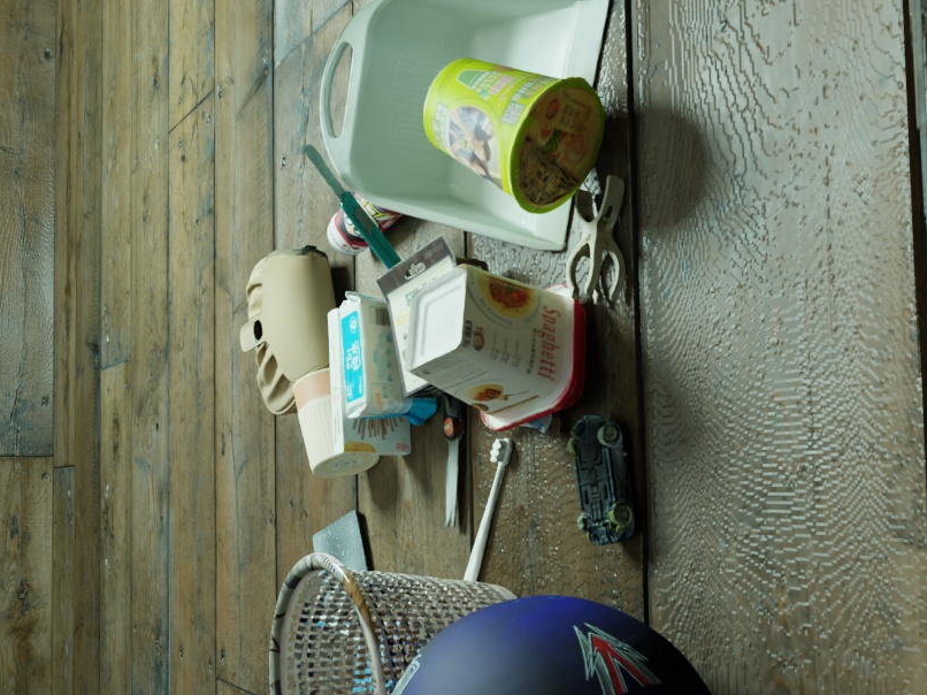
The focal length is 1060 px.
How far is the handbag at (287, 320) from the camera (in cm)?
130.3
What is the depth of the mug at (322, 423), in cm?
120.3
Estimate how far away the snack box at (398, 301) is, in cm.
101.1
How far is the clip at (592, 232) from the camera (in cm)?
86.0
